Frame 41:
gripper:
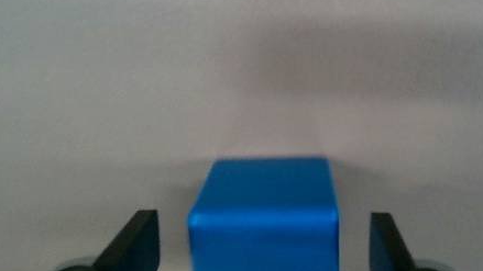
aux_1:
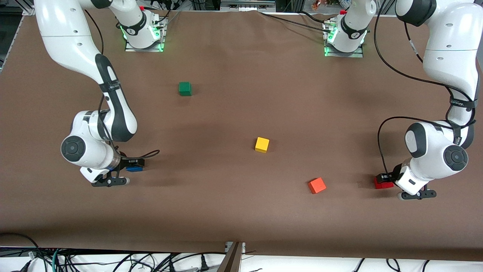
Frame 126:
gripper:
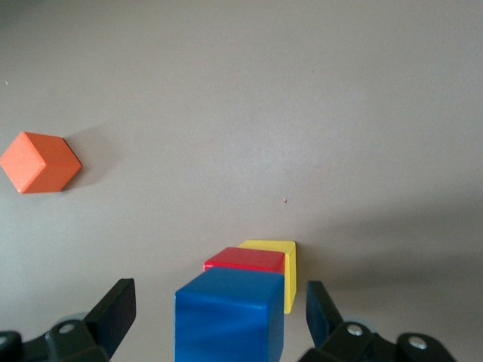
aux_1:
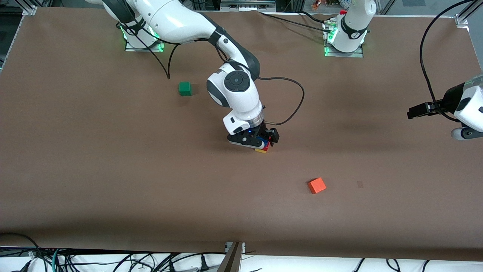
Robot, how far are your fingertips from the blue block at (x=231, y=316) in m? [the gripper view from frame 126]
0.026 m

